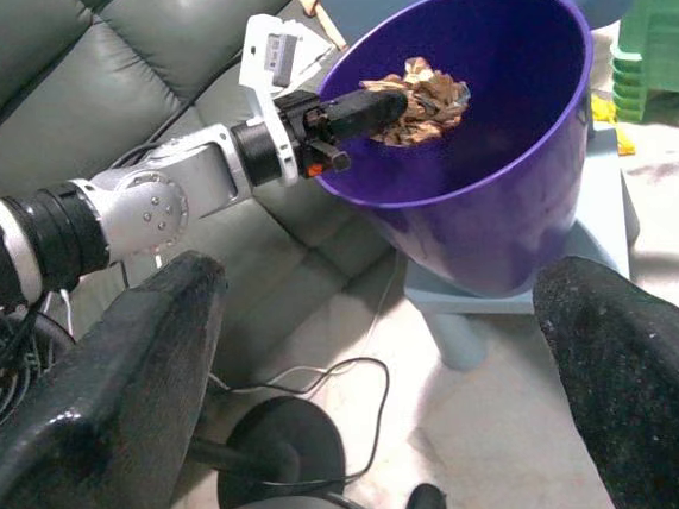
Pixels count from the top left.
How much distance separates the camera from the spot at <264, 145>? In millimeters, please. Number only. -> 346
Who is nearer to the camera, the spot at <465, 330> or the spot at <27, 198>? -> spot at <27, 198>
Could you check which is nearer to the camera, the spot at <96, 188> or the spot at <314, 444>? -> spot at <96, 188>
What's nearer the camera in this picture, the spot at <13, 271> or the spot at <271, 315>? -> spot at <13, 271>
